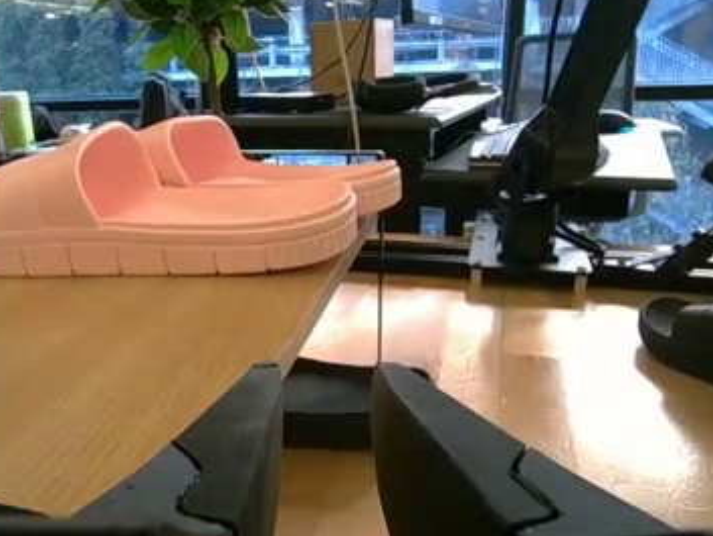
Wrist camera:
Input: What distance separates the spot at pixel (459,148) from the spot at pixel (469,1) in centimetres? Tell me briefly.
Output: They're about 169.1 cm apart.
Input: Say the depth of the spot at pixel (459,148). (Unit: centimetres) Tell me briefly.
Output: The spot at pixel (459,148) sits about 129.4 cm away.
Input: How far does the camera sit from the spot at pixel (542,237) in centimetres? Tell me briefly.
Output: The spot at pixel (542,237) sits about 75.9 cm away.
